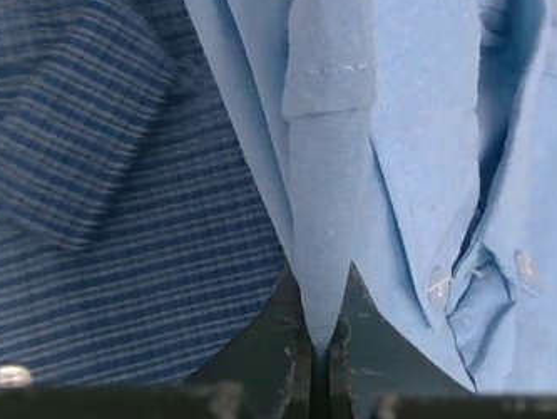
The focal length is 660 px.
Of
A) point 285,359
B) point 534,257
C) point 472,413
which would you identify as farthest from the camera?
point 534,257

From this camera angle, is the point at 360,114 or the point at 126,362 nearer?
the point at 360,114

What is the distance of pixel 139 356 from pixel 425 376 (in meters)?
0.224

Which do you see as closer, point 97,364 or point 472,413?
point 472,413

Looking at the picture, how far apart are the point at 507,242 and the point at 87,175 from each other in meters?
0.176

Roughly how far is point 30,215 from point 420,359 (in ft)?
0.746

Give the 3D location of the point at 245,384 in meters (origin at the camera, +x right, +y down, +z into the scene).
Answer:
(-0.004, 0.021, 0.080)

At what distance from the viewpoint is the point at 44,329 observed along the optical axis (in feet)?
0.934

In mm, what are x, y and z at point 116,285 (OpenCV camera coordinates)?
(-69, 32, 287)

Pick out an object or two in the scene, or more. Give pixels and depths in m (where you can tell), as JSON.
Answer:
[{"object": "denim-blue shirt", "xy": [9, 210], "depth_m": 0.279}, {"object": "light shirt", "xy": [408, 109]}]

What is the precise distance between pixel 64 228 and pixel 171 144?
0.057 metres

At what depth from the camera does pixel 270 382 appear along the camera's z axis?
0.080 metres

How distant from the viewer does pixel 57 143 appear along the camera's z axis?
277 millimetres

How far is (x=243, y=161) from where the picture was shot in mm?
291

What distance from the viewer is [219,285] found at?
28.8cm

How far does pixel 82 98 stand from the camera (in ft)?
0.912

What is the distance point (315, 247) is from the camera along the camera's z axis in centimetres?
10.6

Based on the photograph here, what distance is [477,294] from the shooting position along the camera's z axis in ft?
0.855
